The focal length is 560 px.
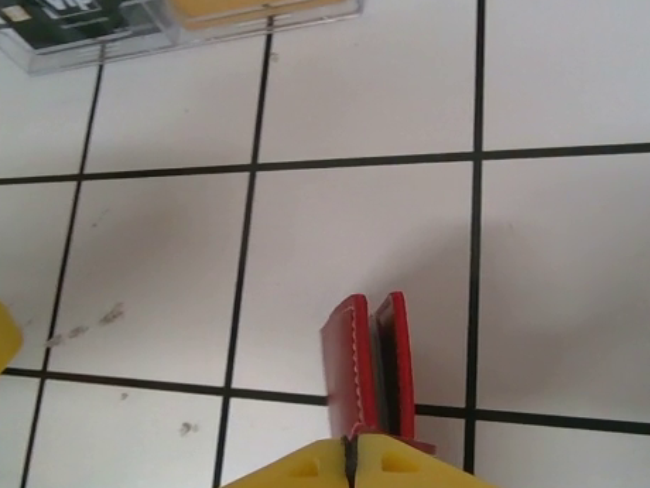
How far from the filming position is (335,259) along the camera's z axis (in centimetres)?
23.2

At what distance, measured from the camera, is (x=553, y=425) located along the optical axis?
0.188 metres

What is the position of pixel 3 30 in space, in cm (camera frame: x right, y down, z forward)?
(-19.0, -12.6, 33.8)

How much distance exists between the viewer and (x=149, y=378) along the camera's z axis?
0.809 feet

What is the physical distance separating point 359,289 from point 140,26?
181 millimetres

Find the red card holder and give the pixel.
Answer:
(369, 358)

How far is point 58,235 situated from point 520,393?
0.231 meters

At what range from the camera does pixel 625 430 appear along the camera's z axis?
18.0cm

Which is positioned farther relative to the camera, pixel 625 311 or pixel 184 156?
pixel 184 156

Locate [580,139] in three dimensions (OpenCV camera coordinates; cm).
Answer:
(9.7, -4.0, 21.1)

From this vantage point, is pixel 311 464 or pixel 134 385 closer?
pixel 311 464

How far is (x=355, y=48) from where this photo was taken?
25.5 centimetres

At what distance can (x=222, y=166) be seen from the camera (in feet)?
0.862

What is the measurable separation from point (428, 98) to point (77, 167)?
0.183m

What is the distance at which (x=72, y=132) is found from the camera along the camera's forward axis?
300 millimetres

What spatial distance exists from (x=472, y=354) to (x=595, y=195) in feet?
0.243

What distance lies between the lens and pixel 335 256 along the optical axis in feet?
0.760

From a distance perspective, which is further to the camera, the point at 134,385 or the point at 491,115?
the point at 134,385
